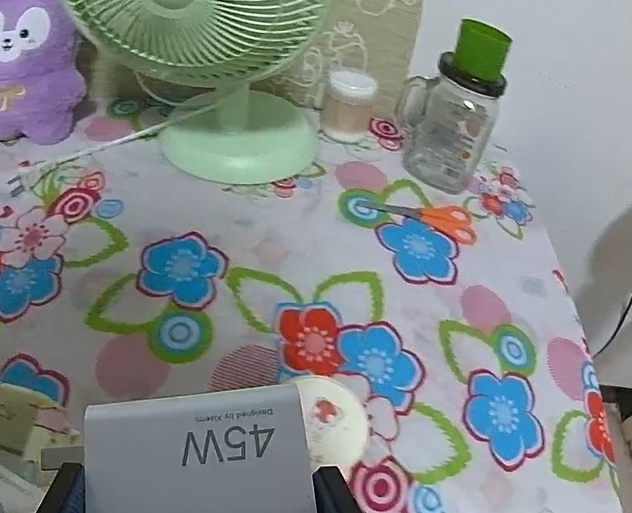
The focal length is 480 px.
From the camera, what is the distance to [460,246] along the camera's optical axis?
47.0cm

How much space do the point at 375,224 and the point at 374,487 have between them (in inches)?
9.98

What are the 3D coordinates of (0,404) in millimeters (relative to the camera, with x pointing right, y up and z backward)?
(-158, -71, -195)

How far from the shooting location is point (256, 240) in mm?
423

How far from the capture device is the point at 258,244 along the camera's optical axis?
0.420 meters

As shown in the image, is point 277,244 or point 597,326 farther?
point 597,326

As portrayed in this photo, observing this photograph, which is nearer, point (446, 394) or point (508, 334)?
point (446, 394)

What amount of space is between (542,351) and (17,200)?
1.727 ft

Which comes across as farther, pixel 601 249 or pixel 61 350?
pixel 601 249

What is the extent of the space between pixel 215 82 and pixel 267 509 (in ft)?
1.207

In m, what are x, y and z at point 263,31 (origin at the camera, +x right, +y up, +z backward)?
(-0.029, 0.165, -0.321)

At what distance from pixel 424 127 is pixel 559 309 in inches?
8.98

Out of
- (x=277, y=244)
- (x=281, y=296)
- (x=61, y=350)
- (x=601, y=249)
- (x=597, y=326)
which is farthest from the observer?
(x=597, y=326)

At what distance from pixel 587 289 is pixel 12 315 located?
3.220ft

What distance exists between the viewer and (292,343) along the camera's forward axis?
357 mm

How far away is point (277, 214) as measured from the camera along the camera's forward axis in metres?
0.450

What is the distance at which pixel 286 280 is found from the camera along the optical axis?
1.304ft

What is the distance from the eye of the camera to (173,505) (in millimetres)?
95

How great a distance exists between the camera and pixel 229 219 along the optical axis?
1.430 ft

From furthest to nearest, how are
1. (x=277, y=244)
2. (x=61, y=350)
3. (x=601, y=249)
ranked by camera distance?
(x=601, y=249) → (x=277, y=244) → (x=61, y=350)

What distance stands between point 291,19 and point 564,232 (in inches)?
25.58

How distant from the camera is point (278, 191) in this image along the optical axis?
474 mm

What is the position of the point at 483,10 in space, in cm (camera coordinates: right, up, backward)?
(21.8, 30.5, -50.8)
